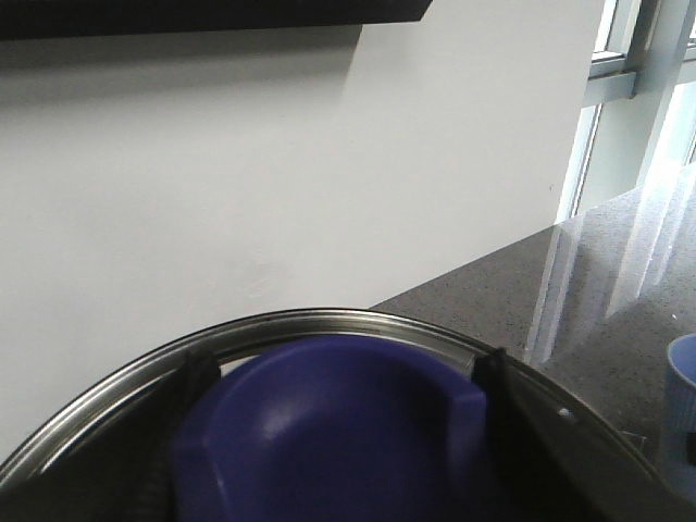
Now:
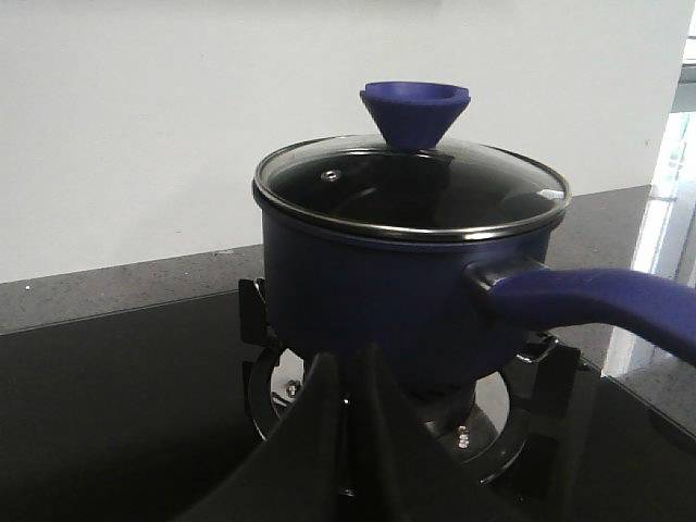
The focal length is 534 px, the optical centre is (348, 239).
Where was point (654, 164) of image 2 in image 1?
[557, 206]
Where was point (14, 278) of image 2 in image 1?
out of view
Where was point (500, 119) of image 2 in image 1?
[415, 199]
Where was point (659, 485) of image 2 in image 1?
out of view
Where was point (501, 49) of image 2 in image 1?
[413, 129]
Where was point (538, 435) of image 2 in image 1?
out of view
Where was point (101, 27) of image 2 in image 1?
out of view
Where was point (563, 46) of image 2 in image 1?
[474, 113]
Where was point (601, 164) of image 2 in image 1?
[510, 218]
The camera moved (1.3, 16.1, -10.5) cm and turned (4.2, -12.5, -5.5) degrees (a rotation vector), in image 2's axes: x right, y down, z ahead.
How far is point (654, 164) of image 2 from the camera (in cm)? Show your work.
Match in image 1: (557, 206)
Lens distortion: small
Corrected for the turn = (557, 206) rotated by (-4.2, 12.5, 5.5) degrees = (707, 272)
Shift in y = 272 - 164 = 108 px
Pixels from centre = 272 - 239 = 33 px
Depth = (focal length * move down - pixels from centre * move ahead) / shift = (534 * 16.1 - 33 * (-10.5)) / 108 = (8597.4 - (-346.5)) / 108 = 8943.9 / 108 = 82.8 cm
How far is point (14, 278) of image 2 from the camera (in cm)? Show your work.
Match in image 1: out of view, so can't triangulate
Estimated depth ≈ 48.1 cm
